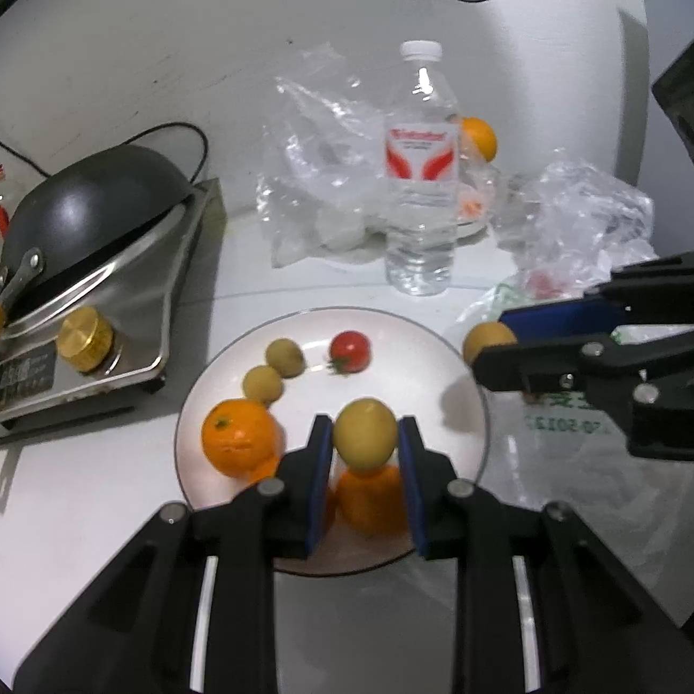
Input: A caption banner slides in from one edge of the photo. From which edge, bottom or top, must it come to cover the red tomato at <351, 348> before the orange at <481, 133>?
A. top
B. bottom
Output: B
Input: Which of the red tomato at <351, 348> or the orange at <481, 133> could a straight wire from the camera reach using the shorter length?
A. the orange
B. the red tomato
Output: B
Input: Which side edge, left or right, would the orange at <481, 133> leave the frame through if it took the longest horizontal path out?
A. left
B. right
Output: A
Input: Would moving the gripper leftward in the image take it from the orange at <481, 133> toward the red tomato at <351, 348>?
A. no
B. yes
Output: B
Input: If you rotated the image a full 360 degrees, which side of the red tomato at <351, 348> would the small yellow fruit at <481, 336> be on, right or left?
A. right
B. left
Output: A
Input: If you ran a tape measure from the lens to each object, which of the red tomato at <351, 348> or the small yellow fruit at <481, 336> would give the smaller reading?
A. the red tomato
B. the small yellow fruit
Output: B
